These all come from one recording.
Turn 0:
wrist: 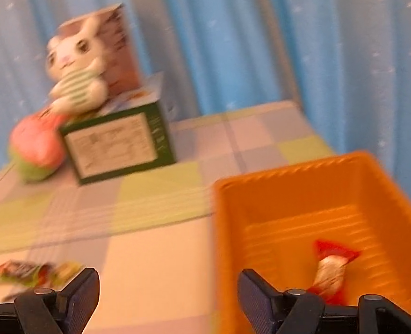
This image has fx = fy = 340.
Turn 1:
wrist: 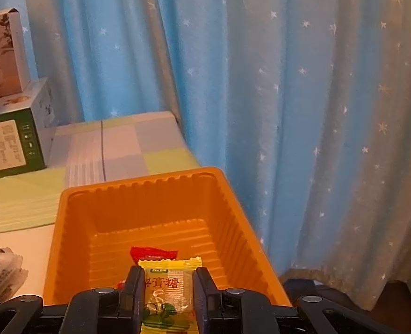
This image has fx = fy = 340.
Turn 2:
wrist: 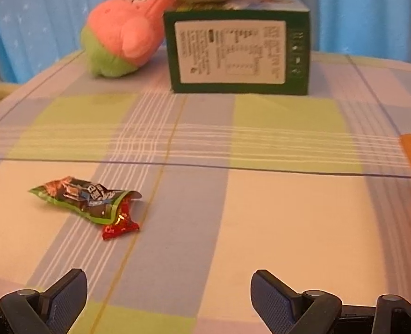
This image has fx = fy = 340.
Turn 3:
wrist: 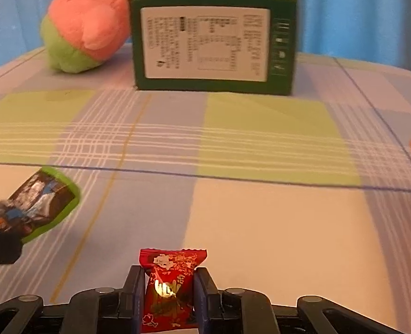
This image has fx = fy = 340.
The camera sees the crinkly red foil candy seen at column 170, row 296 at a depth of 13 centimetres.
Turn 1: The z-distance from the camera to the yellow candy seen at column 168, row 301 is 13 centimetres.
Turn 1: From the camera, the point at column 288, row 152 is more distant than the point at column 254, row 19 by 19 centimetres.
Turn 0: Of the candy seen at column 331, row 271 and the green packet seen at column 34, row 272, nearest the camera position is the candy.
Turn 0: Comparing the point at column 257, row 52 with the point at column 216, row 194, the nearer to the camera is the point at column 216, row 194.
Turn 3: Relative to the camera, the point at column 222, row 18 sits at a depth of 38 centimetres.
